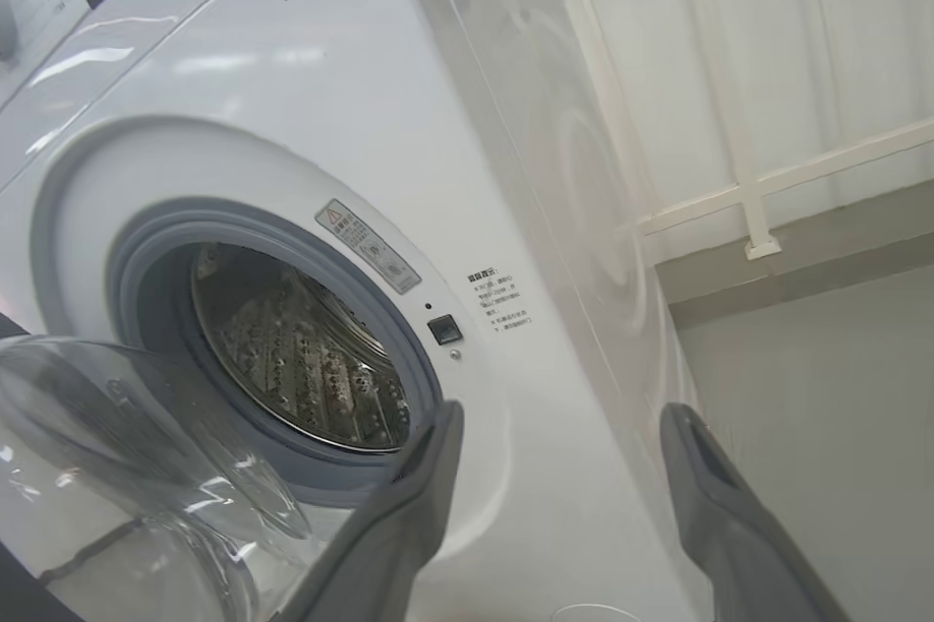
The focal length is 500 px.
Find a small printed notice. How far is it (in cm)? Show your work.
Position in the image: (508, 317)
Edge pixels: (486, 268), (513, 329)
Size in pixels = √((513 − 486)² + (329 − 268)²) = 67 px
Physical size ≈ 4.5 cm
Distance from the camera = focal length × physical size ÷ size in pixels = 500 × 4.5 ÷ 67 = 33.6 cm
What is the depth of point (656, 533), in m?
0.43
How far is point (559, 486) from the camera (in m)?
0.42
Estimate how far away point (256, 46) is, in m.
0.28
